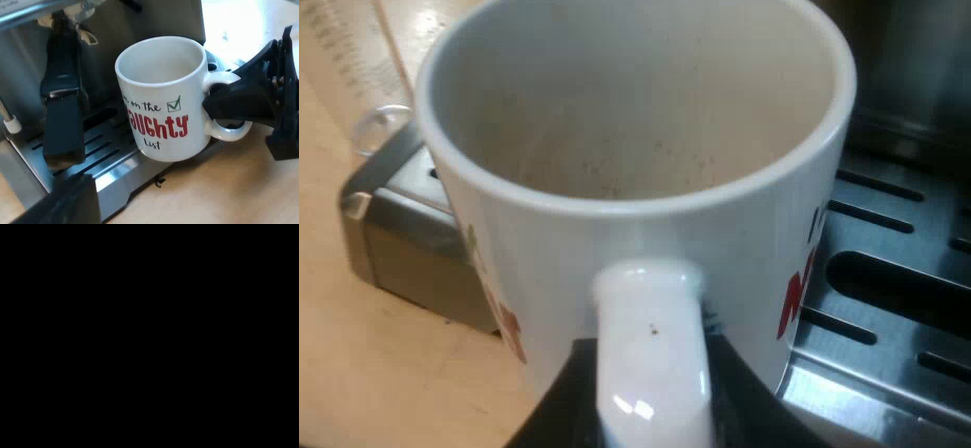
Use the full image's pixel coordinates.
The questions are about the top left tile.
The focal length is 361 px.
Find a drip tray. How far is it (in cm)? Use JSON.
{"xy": [110, 169], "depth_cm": 36.1}
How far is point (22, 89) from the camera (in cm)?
36.5
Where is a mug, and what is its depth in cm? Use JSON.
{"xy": [158, 100], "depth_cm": 29.6}
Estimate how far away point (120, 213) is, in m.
0.39
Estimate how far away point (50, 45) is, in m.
0.27
